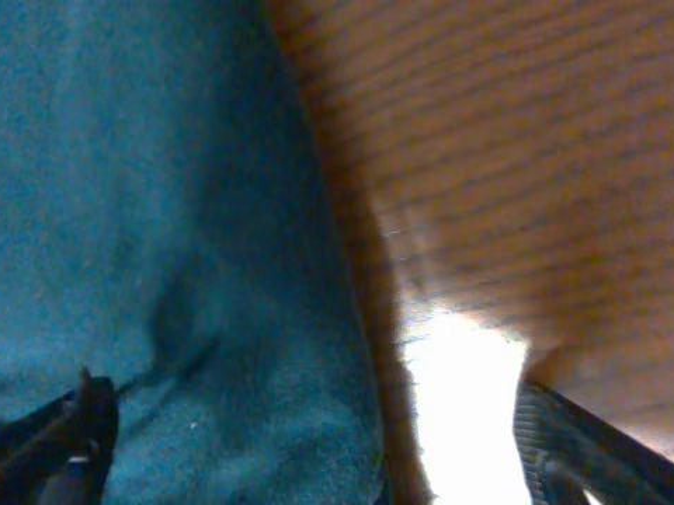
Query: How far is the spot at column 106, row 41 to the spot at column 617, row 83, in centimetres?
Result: 9.1
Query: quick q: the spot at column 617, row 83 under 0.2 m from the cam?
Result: yes
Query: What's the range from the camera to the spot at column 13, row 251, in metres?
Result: 0.102
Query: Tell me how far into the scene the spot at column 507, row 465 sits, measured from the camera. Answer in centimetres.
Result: 10.2
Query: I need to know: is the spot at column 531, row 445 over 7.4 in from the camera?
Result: no
